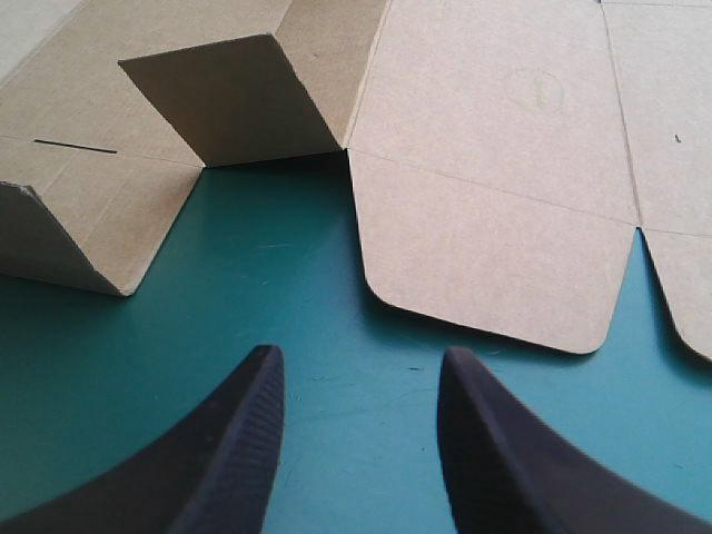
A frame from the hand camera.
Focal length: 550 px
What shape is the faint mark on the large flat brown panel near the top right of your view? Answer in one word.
Ring
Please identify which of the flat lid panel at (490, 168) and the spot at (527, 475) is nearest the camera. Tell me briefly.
The spot at (527, 475), by the look of it.
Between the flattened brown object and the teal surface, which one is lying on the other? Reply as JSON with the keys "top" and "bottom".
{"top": "flattened brown object", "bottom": "teal surface"}
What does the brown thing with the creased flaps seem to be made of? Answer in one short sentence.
It seems to be made of cardboard.
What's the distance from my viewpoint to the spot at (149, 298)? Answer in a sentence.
The depth is 289 mm.
